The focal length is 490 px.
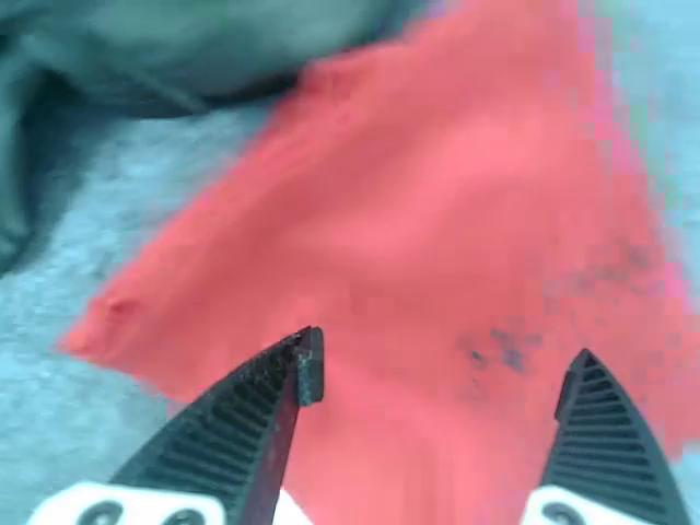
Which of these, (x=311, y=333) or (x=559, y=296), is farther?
(x=559, y=296)

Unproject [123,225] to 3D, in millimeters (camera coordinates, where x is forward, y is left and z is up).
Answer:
(150, 72, 11)

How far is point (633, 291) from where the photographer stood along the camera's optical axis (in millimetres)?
162

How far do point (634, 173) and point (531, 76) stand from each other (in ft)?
0.152

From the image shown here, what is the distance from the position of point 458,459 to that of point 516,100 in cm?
11.8

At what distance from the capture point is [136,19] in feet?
0.322

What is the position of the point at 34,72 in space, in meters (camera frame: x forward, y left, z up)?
(0.110, 0.073, 0.043)

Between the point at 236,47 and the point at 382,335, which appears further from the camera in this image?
the point at 382,335

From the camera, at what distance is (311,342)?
0.123 metres

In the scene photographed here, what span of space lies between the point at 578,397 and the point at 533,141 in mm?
81

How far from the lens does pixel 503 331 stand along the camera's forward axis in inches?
6.37

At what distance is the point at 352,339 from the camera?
16.2 centimetres

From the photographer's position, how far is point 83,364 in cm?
16.1

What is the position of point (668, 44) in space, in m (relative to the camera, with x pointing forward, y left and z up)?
(0.146, -0.091, 0.065)

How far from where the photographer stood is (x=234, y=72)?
0.106 m

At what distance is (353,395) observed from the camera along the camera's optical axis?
6.57 inches

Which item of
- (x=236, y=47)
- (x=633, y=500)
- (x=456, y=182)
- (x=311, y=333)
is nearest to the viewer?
(x=633, y=500)

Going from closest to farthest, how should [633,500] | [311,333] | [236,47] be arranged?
[633,500] → [236,47] → [311,333]

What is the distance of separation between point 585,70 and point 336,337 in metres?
0.111

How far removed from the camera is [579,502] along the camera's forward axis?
70mm

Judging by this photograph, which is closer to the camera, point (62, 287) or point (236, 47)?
point (236, 47)

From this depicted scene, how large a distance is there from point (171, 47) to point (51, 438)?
13.9 cm

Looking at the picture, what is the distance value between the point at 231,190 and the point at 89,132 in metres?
0.049
